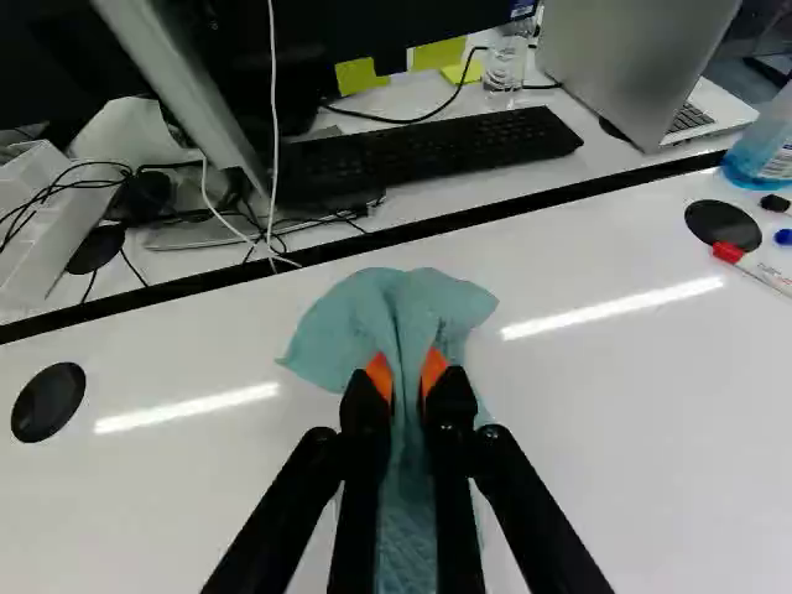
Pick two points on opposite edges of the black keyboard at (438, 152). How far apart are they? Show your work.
Actual size: about 42.5 cm
Endpoints: (280, 176), (574, 132)
Size in the image = sqrt((574 - 280)^2 + (176 - 132)^2) = 297 px
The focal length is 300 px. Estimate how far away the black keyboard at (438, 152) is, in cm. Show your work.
Depth = focal length * actual size / size in the image = 300 * 42.5 / 297 = 42.9 cm
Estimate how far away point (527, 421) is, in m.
0.27
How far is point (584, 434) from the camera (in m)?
0.26
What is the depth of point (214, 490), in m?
0.26
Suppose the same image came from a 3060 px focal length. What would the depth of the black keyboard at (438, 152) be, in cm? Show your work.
Depth = focal length * actual size / size in the image = 3060 * 42.5 / 297 = 437.9 cm
